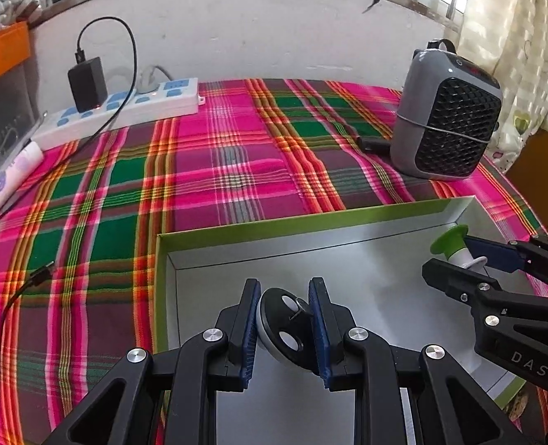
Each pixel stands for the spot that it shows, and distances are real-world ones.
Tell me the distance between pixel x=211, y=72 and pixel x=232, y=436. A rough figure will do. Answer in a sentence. Measured point to point, pixel x=211, y=72 and pixel x=232, y=436 are 50 centimetres apart.
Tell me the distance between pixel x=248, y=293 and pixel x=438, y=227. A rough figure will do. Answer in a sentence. Measured point to point, pixel x=248, y=293 and pixel x=438, y=227 are 17 centimetres apart.
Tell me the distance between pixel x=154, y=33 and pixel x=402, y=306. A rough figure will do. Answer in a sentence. Measured point to point, pixel x=154, y=33 and pixel x=402, y=306 are 51 centimetres apart.
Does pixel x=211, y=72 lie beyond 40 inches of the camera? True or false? False.
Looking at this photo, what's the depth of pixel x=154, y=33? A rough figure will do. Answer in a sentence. The depth of pixel x=154, y=33 is 31 centimetres.
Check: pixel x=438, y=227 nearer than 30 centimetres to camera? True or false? True.
